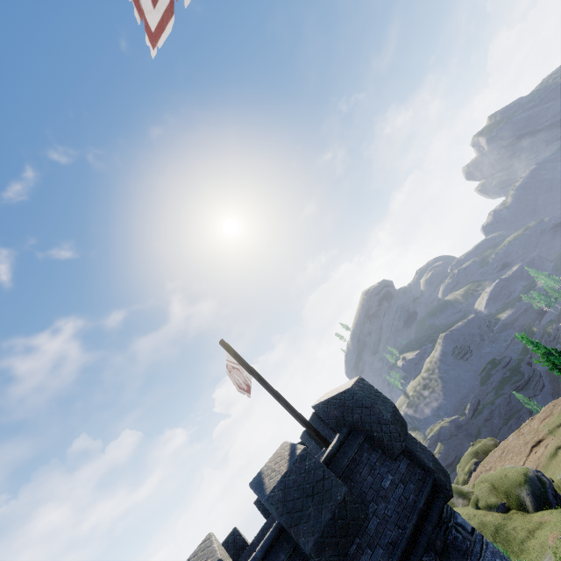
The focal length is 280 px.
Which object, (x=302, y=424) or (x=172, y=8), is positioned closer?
(x=172, y=8)

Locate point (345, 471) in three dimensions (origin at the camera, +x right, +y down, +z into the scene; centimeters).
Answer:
(155, 453, 667)

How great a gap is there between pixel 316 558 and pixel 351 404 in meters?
3.13

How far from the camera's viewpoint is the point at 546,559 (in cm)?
2456

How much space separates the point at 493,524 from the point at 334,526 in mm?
42597

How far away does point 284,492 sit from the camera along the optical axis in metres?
5.91

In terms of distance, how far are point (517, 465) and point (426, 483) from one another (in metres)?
60.7

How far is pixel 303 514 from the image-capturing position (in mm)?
5691

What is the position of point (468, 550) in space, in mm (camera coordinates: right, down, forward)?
(4200, 6021, 6266)

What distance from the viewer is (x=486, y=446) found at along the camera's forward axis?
5997 cm

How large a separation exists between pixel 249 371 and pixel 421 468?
5.30 m

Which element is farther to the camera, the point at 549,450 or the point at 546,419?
the point at 546,419

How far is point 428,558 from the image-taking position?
6.13 metres

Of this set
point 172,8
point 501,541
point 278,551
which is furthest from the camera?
point 501,541

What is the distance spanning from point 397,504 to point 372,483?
0.61m

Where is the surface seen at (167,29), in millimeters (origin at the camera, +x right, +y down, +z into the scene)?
(-1103, -2459, 2746)

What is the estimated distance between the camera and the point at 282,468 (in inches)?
251

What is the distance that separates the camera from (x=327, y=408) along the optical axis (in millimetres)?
7660

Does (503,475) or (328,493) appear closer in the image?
(328,493)

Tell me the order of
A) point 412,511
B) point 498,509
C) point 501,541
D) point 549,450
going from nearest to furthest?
point 412,511, point 501,541, point 498,509, point 549,450

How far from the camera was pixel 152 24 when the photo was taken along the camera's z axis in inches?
113

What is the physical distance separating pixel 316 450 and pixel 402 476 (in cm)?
566

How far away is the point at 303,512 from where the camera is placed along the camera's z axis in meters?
5.72
